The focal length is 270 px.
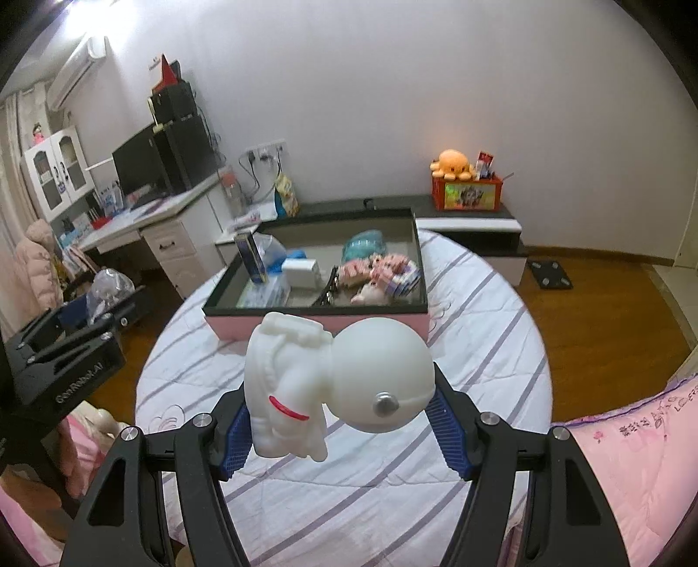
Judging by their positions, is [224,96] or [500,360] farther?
[224,96]

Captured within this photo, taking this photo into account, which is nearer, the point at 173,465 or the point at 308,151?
the point at 173,465

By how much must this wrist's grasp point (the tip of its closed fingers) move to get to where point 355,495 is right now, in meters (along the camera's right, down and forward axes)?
(0.009, 0.130, 0.055)

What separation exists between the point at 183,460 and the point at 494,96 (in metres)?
1.518

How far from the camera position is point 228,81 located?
0.953 metres

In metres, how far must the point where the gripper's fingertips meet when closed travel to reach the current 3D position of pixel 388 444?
0.134

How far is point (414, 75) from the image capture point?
0.887 m

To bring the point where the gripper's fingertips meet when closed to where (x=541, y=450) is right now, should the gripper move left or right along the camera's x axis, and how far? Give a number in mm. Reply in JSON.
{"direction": "right", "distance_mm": 60}

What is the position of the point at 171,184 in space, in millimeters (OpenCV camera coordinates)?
(-856, -571, 1055)

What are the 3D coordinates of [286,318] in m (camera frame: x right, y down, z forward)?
(-0.020, 0.007, 0.095)

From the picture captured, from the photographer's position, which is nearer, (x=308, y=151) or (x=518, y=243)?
(x=518, y=243)

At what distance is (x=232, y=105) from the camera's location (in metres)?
1.054

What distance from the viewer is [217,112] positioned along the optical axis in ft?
3.539

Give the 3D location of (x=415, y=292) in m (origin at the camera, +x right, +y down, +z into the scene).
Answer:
(0.084, -0.008, 0.307)

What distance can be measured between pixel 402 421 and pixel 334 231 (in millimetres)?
420

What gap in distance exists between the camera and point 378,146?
1174mm

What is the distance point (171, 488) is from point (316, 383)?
0.899 ft

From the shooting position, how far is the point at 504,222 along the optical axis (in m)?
1.014

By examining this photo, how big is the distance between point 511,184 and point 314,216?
1297 millimetres

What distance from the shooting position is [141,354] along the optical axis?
1.338 meters

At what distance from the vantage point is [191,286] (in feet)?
4.133

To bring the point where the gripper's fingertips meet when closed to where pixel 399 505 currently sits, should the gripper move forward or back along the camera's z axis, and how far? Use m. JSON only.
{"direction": "forward", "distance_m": 0.041}

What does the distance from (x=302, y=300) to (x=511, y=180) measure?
1402mm

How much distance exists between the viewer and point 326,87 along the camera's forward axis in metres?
0.982

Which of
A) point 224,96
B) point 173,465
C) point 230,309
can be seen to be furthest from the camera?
point 224,96

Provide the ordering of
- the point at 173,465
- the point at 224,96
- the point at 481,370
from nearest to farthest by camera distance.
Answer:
the point at 173,465, the point at 481,370, the point at 224,96

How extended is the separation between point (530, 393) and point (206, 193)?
1427 mm
